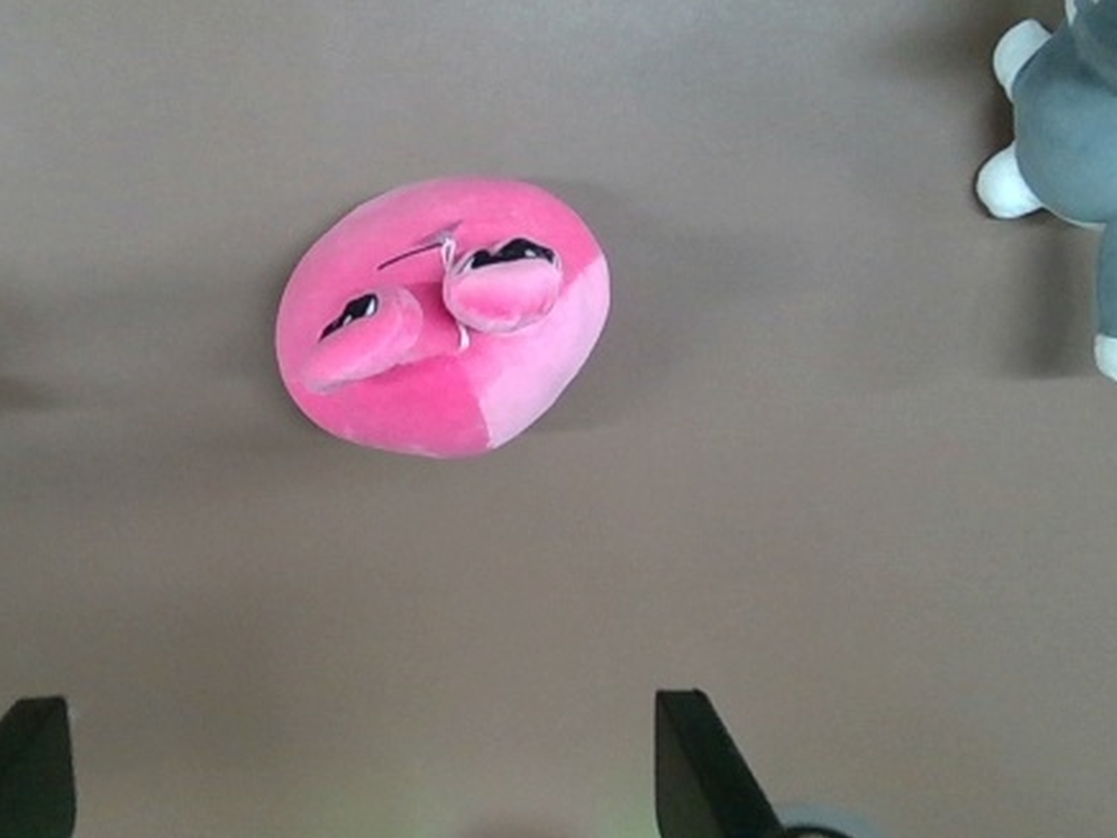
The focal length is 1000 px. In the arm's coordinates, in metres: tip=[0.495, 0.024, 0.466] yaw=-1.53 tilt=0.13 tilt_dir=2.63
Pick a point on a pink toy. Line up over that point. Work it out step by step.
Pink toy: pixel (444, 313)
Spot straight below the gripper: (448, 325)
Gap right in the image ≈ -0.002 m
Gap up in the image ≈ 0.005 m
Image right, in the arm's axes = (cos(yaw), sin(yaw)) = (cos(-1.53), sin(-1.53)) = (0.041, -0.999)
Image up, in the arm's axes = (-sin(yaw), cos(yaw)) = (0.999, 0.041)
Move = gap right × image right + gap up × image up = -0.002 × (0.041, -0.999) + 0.005 × (0.999, 0.041) = (0.005, 0.002) m
Goal = tip + move = (0.495, 0.024) + (0.005, 0.002) = (0.500, 0.026) m
Distance to move = √(0.005² + 0.002²) = 0.005 m
Lined up before moving (within 0.02 m)? 0.005 < 0.02, so yes
